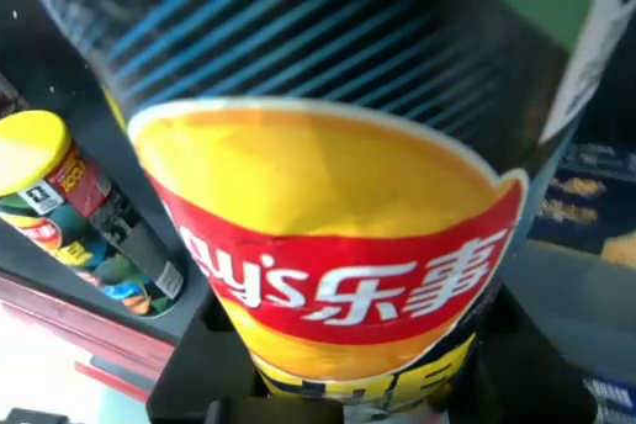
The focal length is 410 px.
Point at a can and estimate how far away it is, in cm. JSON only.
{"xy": [21, 168], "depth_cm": 24.9}
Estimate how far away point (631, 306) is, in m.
0.345
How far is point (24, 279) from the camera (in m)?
0.478
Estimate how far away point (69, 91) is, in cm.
65.2
